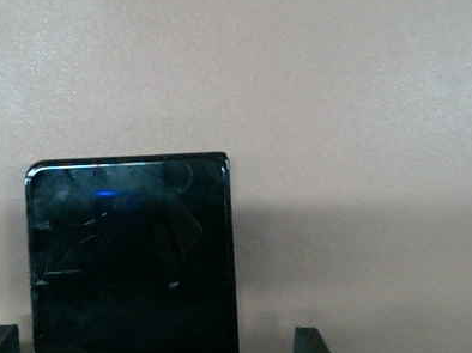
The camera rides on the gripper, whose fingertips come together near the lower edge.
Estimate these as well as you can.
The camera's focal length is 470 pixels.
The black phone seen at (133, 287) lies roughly 1.1 inches from the fingertips.
